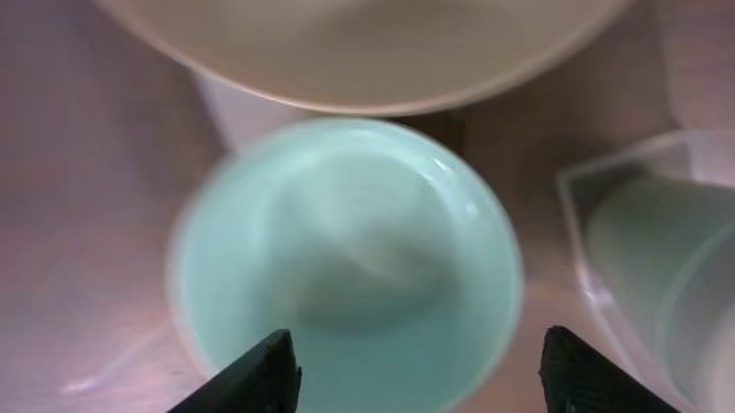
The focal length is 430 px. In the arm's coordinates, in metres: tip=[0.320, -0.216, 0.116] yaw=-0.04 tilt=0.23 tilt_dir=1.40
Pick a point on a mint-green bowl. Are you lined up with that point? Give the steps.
Mint-green bowl: pixel (372, 235)
Spot straight below the gripper: (416, 220)
Error right in the picture ≈ -0.021 m
Error up in the picture ≈ -0.008 m
Picture right, in the arm's axes = (cos(yaw), sin(yaw)) = (cos(-0.04), sin(-0.04)) = (0.999, -0.040)
Picture up, in the arm's axes = (-sin(yaw), cos(yaw)) = (0.040, 0.999)
Move = error right × picture right + error up × picture up = -0.021 × (0.999, -0.040) + (-0.008) × (0.040, 0.999) = (-0.021, -0.007) m
Goal = tip + move = (0.320, -0.216) + (-0.021, -0.007) = (0.299, -0.223) m
Distance to move = √((-0.021)² + (-0.007)²) = 0.022 m
Lined up (within 0.02 m)? 0.022 ≥ 0.02, so no
